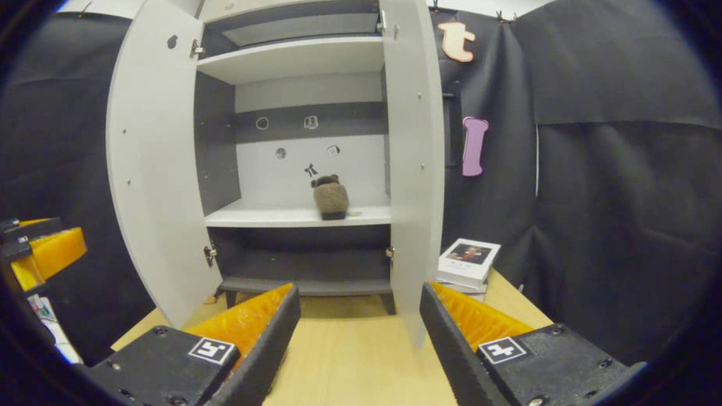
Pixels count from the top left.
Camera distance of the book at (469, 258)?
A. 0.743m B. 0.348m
A. 0.743m
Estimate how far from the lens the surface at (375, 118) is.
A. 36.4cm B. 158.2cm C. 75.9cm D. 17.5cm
C. 75.9cm
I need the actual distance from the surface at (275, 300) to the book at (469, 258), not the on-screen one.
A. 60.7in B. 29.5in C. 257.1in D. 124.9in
B. 29.5in
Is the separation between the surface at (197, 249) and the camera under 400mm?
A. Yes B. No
B. No
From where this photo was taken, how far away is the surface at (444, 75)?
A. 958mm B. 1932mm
A. 958mm
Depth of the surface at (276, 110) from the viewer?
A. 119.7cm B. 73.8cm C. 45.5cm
B. 73.8cm
